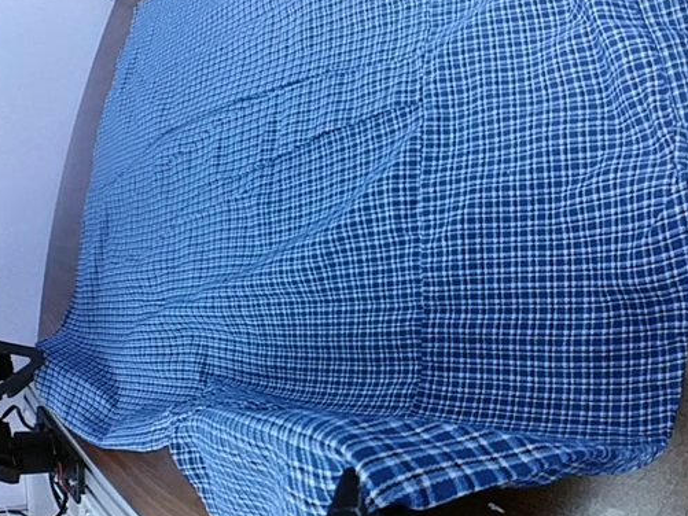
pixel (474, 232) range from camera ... 22.7cm
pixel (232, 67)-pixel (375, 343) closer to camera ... Pixel (375, 343)
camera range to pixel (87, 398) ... 41.5cm
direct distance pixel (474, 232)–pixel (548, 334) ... 6.3cm
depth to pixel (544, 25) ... 21.6cm
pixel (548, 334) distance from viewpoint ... 19.9cm
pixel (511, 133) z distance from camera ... 22.2cm
